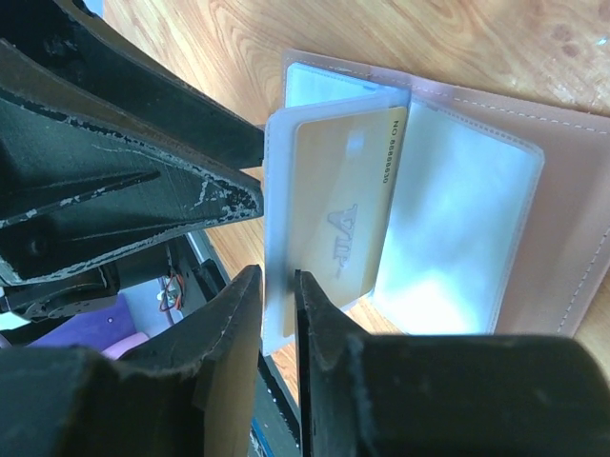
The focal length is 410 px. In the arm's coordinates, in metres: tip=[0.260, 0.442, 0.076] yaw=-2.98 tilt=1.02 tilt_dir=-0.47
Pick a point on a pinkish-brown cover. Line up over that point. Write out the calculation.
Pinkish-brown cover: at (579, 219)
Going straight down, the gripper lands at: (340, 253)
Offset right in the image ≈ 0.073 m
Offset up in the image ≈ 0.030 m
Image right, in the arm's axes = (cos(yaw), sin(yaw)) = (cos(-2.98), sin(-2.98)) = (-0.987, -0.161)
Image up, in the arm's axes = (-sin(yaw), cos(yaw)) = (0.161, -0.987)
Move = offset right × image right + offset up × image up = 0.073 × (-0.987, -0.161) + 0.030 × (0.161, -0.987) = (-0.067, -0.041) m
Goal = tip + move = (0.260, 0.442) + (-0.067, -0.041) = (0.193, 0.401) m
Length of the move = √((-0.067)² + (-0.041)²) = 0.079 m
Already lined up (within 0.02 m)? 0.079 ≥ 0.02, so no
